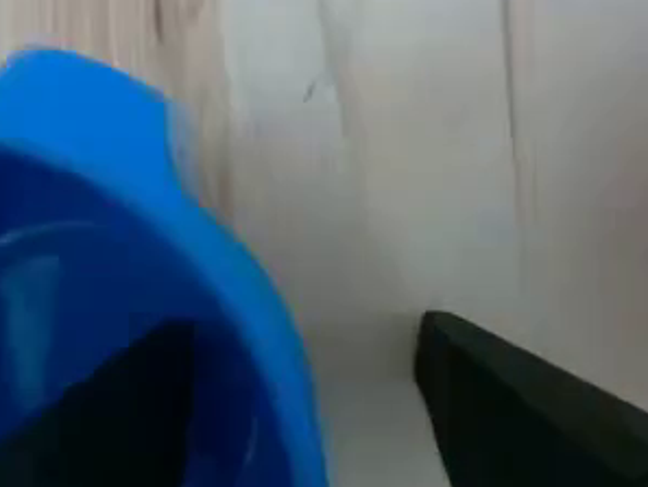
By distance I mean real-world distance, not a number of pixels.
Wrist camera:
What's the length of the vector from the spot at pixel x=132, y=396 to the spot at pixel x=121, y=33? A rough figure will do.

6 cm

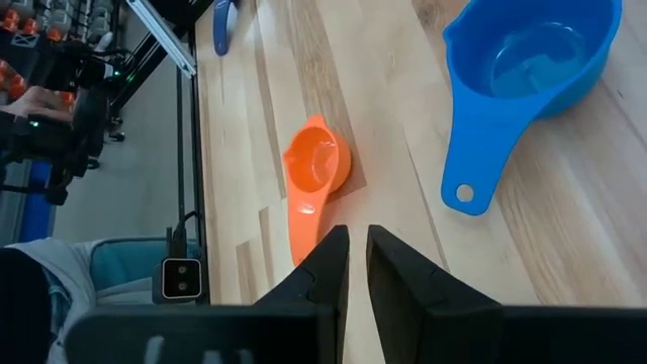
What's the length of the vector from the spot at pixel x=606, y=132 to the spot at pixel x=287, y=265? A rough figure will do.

26 cm

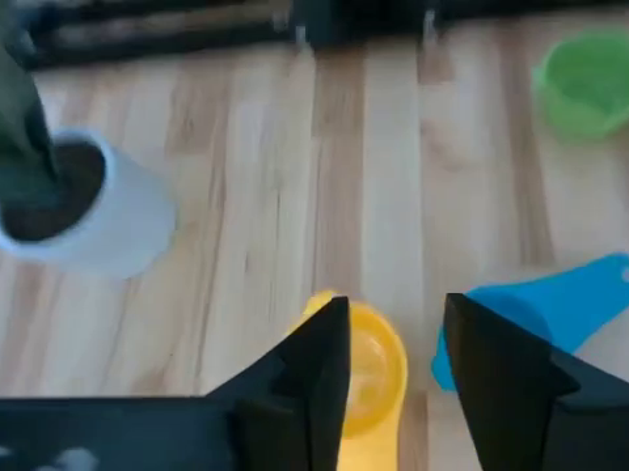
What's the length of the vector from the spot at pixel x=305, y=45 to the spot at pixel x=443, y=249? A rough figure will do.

23 cm

